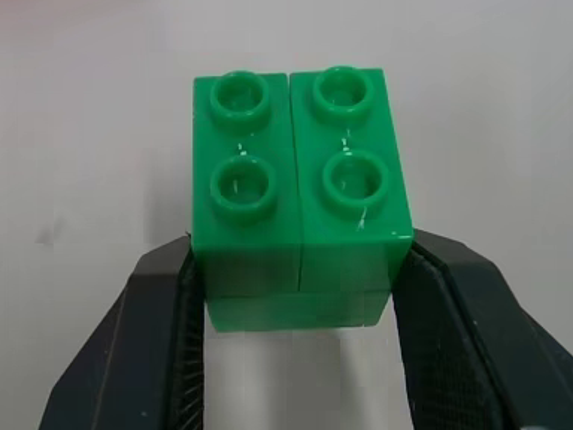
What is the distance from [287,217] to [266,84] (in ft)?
0.077

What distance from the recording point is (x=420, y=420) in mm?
86

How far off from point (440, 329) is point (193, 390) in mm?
33

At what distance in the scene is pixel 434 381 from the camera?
78 millimetres

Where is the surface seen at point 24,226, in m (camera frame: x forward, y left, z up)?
(0.157, 0.072, -0.003)

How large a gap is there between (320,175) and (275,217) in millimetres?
10

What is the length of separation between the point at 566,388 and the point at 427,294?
0.075 feet

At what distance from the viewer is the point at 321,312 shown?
0.357ft

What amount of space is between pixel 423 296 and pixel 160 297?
3.7 cm

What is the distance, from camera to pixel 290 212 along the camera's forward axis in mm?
89

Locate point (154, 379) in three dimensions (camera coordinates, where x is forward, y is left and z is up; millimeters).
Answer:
(63, 14, -18)

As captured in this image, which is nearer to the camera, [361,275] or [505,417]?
[505,417]

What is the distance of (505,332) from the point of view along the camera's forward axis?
6.8 cm

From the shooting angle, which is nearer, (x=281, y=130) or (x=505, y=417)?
(x=505, y=417)

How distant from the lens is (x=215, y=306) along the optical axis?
0.339 ft

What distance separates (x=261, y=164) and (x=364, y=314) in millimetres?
38

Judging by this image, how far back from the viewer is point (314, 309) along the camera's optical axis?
4.23 inches

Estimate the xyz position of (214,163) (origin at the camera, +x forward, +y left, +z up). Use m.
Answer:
(0.093, 0.011, 0.008)

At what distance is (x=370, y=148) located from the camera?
95mm

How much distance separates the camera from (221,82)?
98mm

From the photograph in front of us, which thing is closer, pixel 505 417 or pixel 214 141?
pixel 505 417
